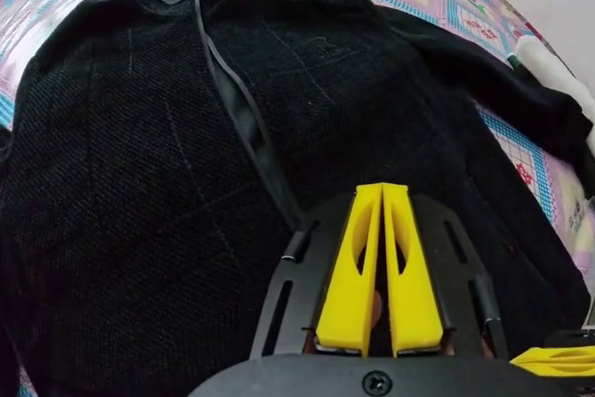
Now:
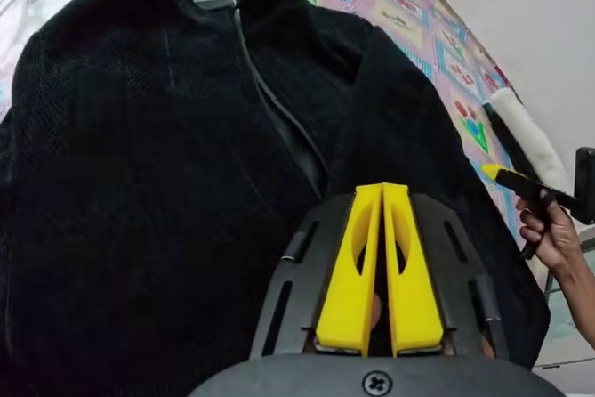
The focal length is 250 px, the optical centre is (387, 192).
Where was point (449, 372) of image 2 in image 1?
on the gripper
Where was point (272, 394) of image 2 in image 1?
on the gripper
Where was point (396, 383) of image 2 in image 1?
on the gripper
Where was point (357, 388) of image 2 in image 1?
on the gripper
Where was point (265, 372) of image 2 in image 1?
on the gripper
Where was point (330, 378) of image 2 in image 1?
on the gripper
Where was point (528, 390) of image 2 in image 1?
on the gripper
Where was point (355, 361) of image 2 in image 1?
on the gripper
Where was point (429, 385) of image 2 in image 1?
on the gripper
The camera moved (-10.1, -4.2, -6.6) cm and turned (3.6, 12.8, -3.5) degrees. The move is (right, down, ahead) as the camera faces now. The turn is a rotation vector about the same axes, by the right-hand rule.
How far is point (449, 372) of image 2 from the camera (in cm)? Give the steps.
Same point in image 1: it moves with the camera, so can't triangulate
Depth: about 4.7 cm
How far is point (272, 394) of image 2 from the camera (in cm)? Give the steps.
Same point in image 1: it moves with the camera, so can't triangulate
Depth: about 4.1 cm
